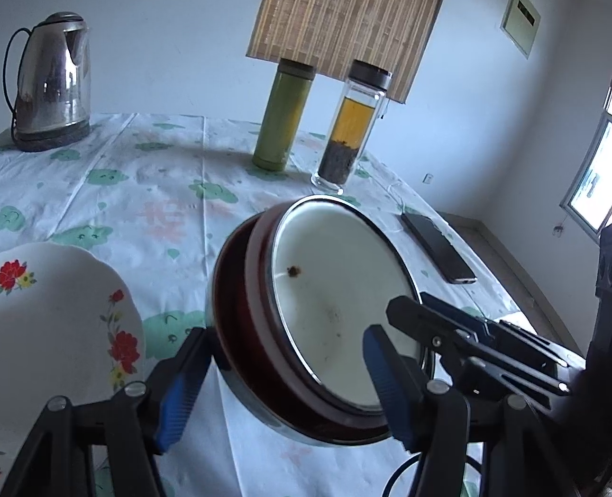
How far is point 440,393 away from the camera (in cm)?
7.0

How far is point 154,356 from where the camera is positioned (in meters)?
0.170

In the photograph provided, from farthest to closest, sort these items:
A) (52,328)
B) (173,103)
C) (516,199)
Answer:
1. (516,199)
2. (173,103)
3. (52,328)

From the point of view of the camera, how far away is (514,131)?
226.7cm

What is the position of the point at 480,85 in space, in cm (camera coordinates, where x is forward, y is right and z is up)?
(187.2, 152.8, 140.9)

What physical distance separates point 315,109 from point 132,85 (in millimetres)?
1159

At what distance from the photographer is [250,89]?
152.5cm

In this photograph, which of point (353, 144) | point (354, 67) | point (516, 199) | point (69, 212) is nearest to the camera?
point (69, 212)

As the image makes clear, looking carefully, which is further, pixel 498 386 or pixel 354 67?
pixel 354 67

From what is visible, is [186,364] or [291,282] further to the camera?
[291,282]

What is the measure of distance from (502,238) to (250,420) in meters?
3.447

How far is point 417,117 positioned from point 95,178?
2235 millimetres

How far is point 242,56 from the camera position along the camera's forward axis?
1.376 meters

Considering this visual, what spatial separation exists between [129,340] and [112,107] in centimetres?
178.5

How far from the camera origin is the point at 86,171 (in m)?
0.306

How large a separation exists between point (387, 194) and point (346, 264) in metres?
0.412

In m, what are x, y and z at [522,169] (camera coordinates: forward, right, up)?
(2.472, 2.407, 0.881)

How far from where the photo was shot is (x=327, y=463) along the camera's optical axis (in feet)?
0.496

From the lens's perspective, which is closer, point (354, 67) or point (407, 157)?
point (354, 67)

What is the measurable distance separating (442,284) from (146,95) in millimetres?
1738

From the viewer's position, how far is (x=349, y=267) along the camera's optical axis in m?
0.174

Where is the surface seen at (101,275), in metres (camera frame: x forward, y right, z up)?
(0.159, -0.137, -0.017)

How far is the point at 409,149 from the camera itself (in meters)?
2.152
